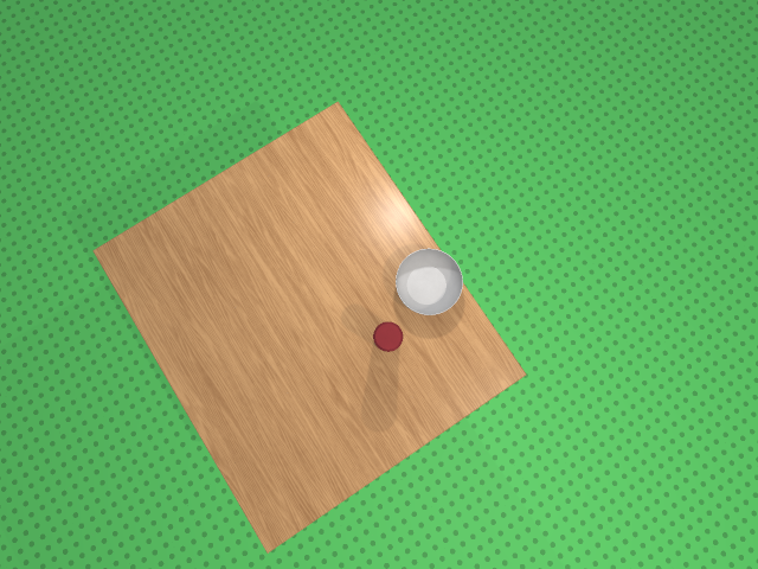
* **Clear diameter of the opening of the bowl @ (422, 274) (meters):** 0.130 m
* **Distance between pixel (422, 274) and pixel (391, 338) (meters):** 0.201 m
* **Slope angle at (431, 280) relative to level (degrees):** 0 deg
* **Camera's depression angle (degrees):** 82 deg
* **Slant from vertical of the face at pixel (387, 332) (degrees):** 90 deg
